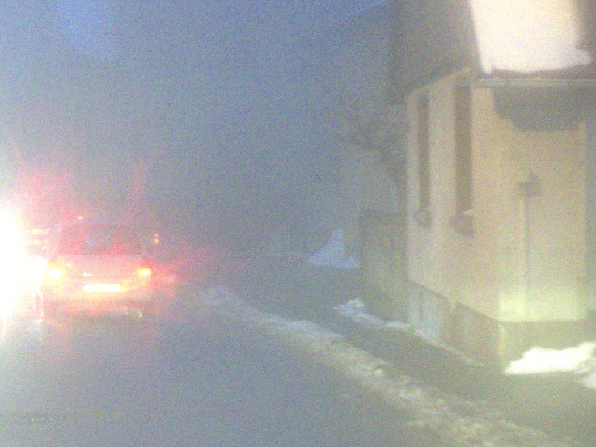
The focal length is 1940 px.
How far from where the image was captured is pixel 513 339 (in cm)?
1640

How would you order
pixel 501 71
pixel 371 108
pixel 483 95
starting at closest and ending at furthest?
pixel 501 71 < pixel 483 95 < pixel 371 108

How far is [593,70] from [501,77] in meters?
0.77

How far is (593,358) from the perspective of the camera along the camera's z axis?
53.2 ft

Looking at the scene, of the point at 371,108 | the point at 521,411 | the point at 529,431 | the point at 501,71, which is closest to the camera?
the point at 529,431

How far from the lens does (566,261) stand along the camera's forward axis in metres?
16.4

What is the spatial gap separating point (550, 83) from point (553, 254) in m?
1.46

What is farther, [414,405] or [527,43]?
[527,43]

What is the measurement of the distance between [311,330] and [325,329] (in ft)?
3.92

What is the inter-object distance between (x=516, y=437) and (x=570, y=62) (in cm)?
273

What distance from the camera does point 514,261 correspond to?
646 inches

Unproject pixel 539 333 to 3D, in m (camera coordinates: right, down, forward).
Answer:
(2.05, 0.93, 16.42)

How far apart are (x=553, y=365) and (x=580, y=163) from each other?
171cm

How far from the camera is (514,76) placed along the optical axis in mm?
16114

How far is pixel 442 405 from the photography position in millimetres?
14476

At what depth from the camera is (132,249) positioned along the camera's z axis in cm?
2683

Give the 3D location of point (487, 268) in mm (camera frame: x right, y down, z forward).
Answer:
(1736, 402, 17690)

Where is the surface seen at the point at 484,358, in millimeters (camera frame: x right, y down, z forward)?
(1725, 1242, 17905)

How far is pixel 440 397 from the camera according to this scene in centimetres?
1495

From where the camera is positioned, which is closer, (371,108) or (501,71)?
(501,71)

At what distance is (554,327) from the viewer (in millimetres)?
16387

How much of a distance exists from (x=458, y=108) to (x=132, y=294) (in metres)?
8.18

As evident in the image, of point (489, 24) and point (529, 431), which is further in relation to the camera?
point (489, 24)
